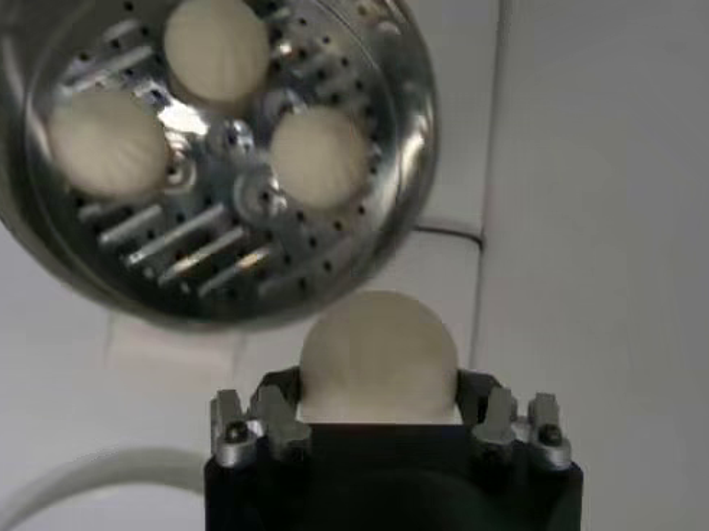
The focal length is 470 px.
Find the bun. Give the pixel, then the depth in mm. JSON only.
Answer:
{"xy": [377, 355], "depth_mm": 227}

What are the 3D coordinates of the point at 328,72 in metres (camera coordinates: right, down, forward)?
(-0.022, -0.162, 0.399)

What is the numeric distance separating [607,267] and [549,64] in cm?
28.3

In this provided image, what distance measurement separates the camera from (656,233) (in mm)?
650

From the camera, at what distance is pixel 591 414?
598mm

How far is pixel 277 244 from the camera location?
1.244 ft

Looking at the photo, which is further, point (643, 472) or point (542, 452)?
point (643, 472)

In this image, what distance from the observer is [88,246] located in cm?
34.2

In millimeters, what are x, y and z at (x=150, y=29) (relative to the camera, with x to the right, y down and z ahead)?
(-159, -184, 367)

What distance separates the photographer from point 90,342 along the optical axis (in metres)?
0.47

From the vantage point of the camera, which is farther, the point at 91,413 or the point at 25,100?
the point at 91,413

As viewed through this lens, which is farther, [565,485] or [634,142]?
[634,142]

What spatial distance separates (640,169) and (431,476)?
2.189 feet

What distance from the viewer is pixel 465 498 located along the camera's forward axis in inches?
5.10

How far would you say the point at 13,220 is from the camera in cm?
26.9

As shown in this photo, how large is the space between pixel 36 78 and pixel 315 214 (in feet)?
0.73

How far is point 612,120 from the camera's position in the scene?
2.128 ft

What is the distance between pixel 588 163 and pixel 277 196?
0.46 meters
